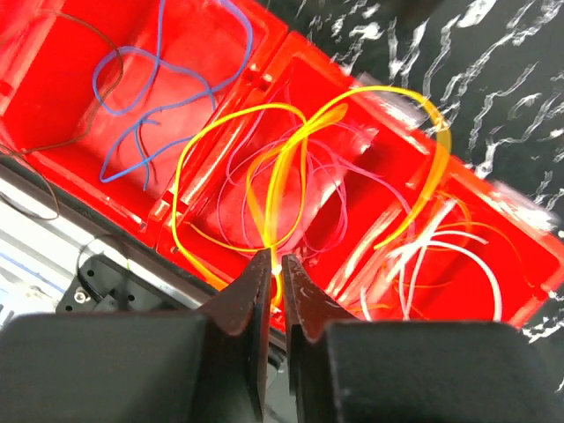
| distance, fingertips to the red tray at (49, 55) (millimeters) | 188 |
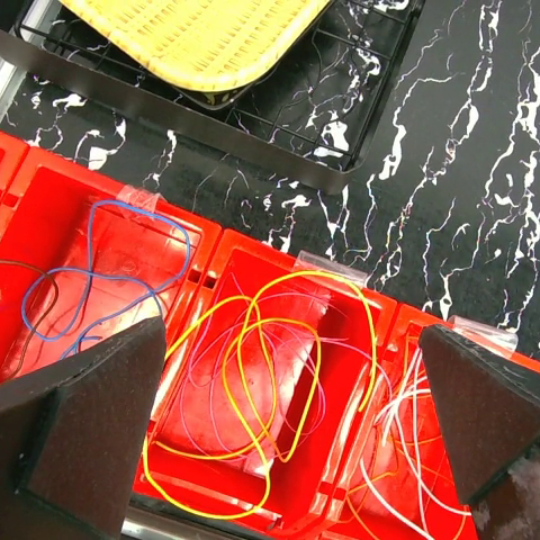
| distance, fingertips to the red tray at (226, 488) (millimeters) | 196 |
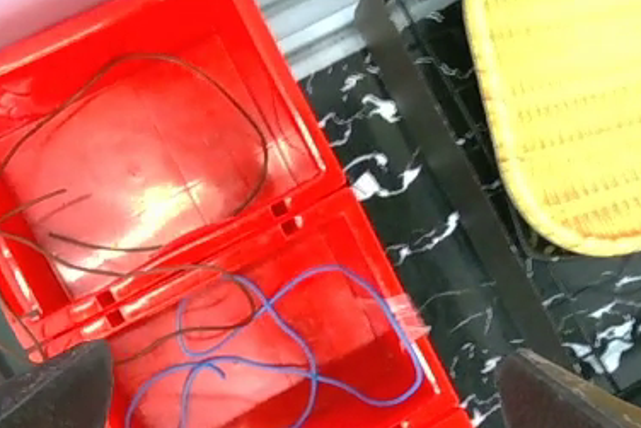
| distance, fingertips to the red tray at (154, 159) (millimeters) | 253 |
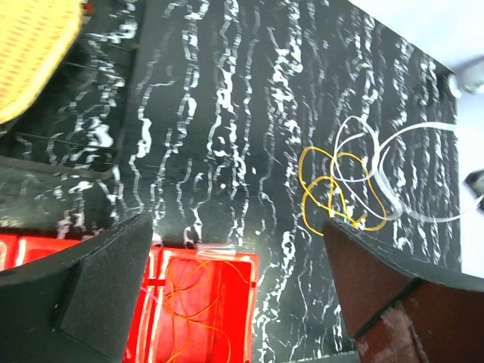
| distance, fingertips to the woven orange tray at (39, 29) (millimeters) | 300 |
